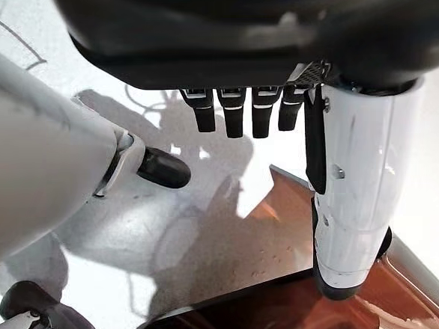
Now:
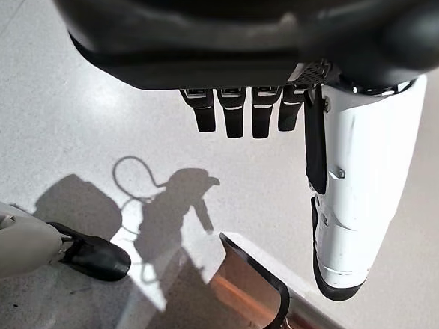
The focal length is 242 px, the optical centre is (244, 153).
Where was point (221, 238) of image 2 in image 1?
[271, 169]
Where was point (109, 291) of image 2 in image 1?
[167, 201]
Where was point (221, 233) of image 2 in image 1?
[271, 165]
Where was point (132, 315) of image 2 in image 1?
[187, 224]
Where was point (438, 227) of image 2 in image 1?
out of view
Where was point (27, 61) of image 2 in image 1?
out of view
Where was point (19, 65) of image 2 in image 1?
out of view
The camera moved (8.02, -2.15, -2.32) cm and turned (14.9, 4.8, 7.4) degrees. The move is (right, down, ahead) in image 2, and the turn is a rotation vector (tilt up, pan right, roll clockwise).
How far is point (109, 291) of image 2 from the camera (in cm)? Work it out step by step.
Match in image 1: (167, 201)
Lens distortion: small
Without the rotation = (167, 201) rotated by (-14.9, -4.8, -7.4) degrees = (147, 287)
Shift in x = 147 − 109 = 38 px
Pixels from centre = 147 − 244 = -97 px
Depth = (focal length × move right − pixels from centre × move ahead) / shift = (242 × 8.02 − (-97) × (-2.32)) / 38 = (1940.84 − 225.04) / 38 = 1715.8 / 38 = 45.2 cm
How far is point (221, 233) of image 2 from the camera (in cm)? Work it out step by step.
Match in image 1: (271, 165)
Lens distortion: small
Without the rotation = (271, 165) rotated by (-14.9, -4.8, -7.4) degrees = (257, 227)
Shift in x = 257 − 221 = 36 px
Pixels from centre = 257 − 244 = 13 px
Depth = (focal length × move right − pixels from centre × move ahead) / shift = (242 × 8.02 − 13 × (-2.32)) / 36 = (1940.84 − (-30.16)) / 36 = 1971 / 36 = 54.8 cm
